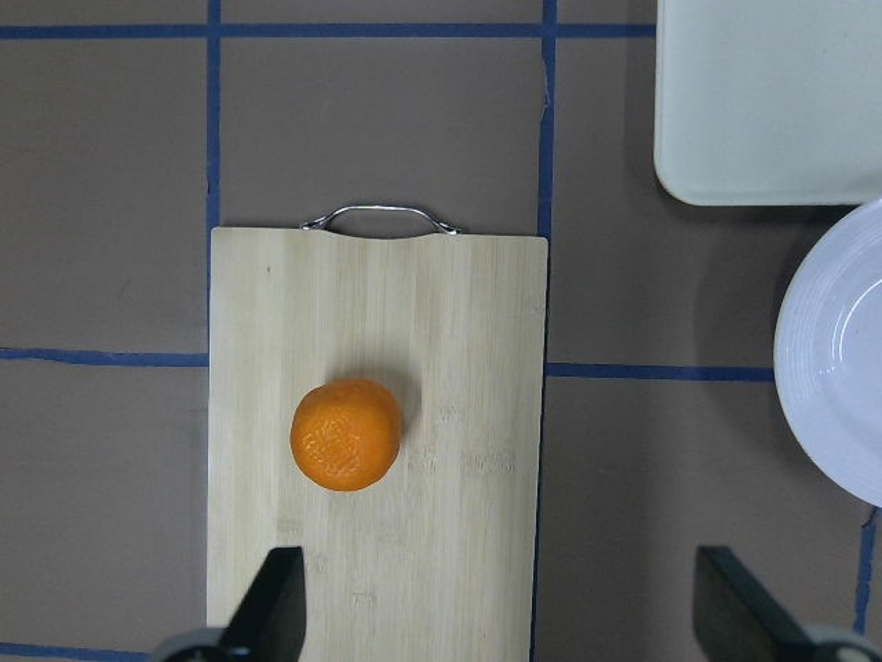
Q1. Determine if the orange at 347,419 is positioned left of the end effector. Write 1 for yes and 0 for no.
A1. 1

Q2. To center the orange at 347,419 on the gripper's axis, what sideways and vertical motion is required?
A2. Left: 0.074 m, then down: 0.022 m.

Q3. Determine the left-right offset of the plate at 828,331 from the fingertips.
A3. Right: 0.243 m.

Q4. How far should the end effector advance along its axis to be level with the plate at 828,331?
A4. 0.274 m.

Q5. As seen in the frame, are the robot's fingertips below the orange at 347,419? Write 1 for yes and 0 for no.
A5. 1.

